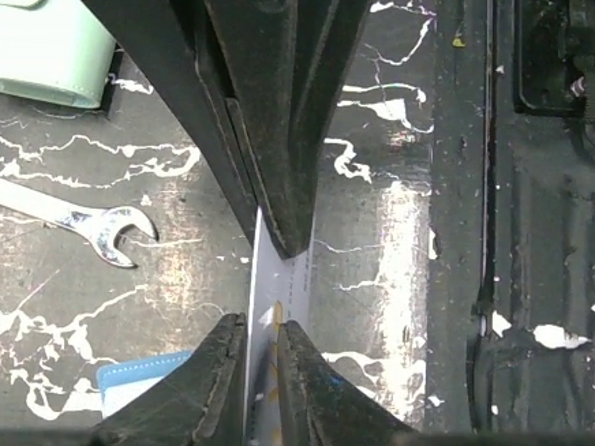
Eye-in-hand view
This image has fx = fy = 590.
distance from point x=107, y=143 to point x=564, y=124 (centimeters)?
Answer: around 27.0 cm
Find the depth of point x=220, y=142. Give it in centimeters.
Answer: around 13.4 cm
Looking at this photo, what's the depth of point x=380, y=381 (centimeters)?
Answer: around 31.9 cm
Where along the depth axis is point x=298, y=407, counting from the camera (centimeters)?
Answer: around 8.8 cm
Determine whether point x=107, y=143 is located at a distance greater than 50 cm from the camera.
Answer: nope
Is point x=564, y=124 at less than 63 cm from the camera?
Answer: yep
